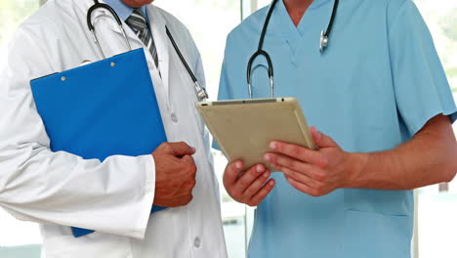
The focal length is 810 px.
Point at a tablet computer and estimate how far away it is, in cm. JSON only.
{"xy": [255, 126], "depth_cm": 130.4}
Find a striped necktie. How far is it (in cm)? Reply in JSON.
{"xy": [143, 32], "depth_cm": 164.2}
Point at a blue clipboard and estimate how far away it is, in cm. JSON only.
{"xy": [101, 109], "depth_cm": 143.2}
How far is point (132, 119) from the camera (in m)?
1.451
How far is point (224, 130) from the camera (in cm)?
134.5
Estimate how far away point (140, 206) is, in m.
1.436
